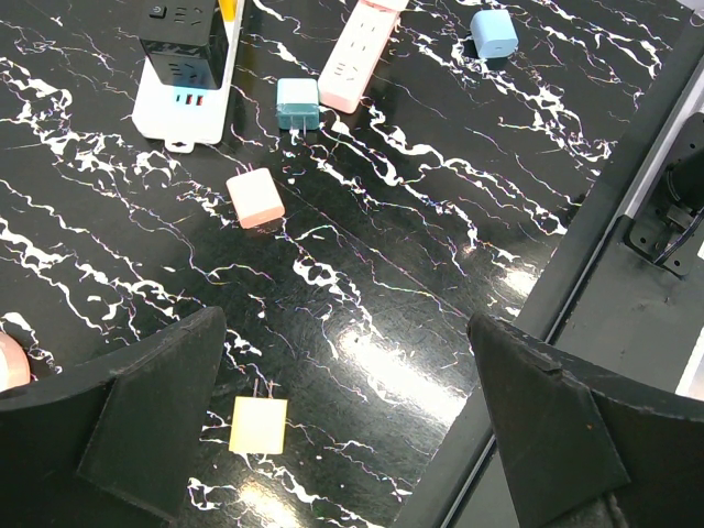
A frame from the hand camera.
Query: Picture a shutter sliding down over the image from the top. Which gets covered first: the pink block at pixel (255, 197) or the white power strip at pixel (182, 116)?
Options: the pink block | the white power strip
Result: the white power strip
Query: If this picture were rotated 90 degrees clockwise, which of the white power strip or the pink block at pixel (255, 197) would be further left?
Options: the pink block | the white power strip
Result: the pink block
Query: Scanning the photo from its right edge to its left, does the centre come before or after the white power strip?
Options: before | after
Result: before
